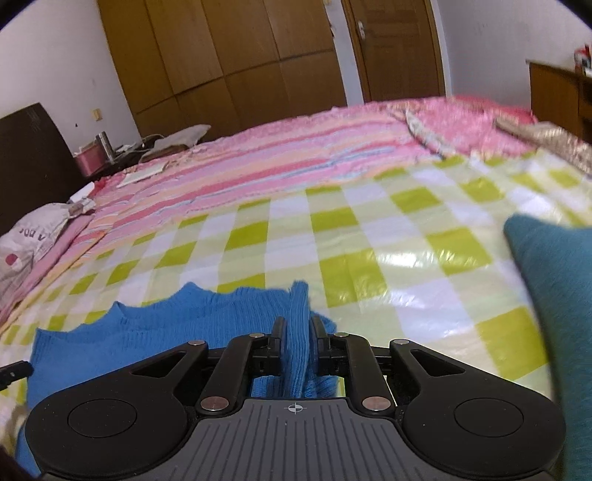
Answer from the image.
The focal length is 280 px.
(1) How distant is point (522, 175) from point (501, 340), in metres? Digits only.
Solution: 0.340
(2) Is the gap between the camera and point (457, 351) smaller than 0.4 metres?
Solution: yep
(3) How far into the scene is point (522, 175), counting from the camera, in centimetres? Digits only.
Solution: 33.0
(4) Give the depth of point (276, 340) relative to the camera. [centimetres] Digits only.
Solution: 10.2
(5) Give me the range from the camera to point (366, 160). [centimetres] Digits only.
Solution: 48.4
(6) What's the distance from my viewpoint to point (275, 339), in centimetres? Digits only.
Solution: 10.3
